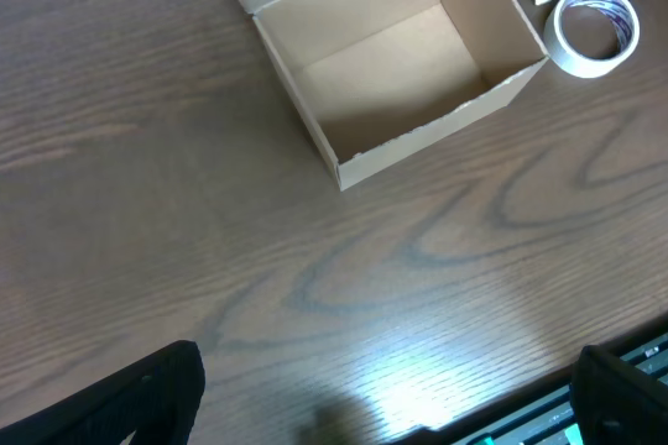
With col = 1 - int(2 * x / width), which index would the whitish tape roll located at x=584, y=67 get, column 1 or column 0?

column 0

Were the whitish tape roll located at x=584, y=67 exchanged with an item placed at the very middle of the picture, in which direction, left or right, would the item be carried?

right

